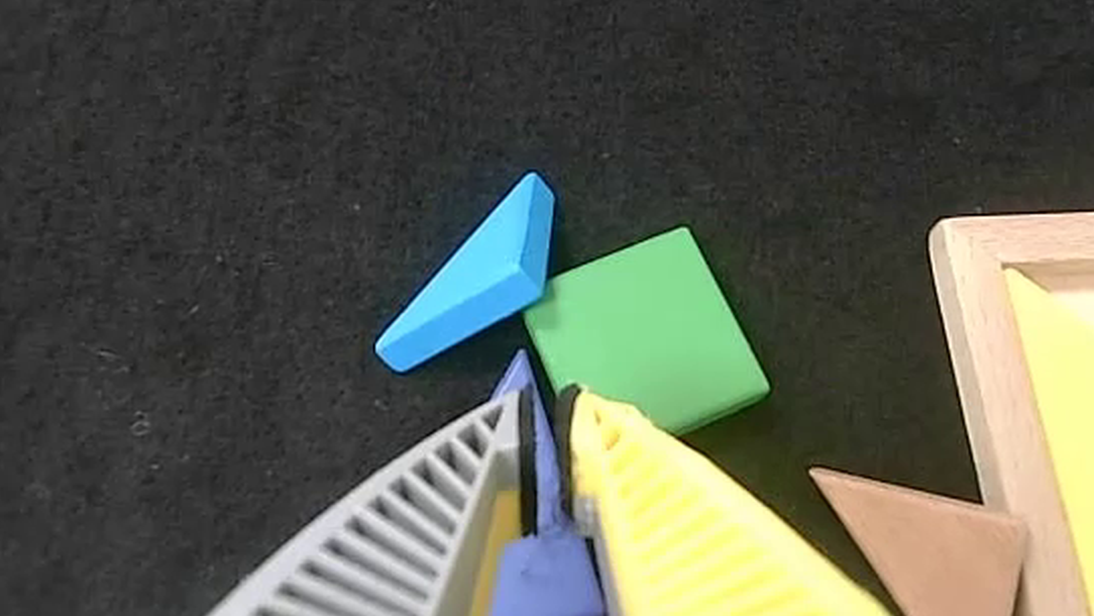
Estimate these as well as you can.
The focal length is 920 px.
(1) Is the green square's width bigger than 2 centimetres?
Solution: yep
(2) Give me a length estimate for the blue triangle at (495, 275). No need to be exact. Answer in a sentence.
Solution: The estimated length of the blue triangle at (495, 275) is 4 centimetres.
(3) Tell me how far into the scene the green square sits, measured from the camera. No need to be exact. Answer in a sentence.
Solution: The green square appears at a camera distance of 17 centimetres.
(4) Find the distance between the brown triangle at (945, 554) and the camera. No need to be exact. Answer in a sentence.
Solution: From the viewpoint of this photo, the brown triangle at (945, 554) is 16 centimetres away.
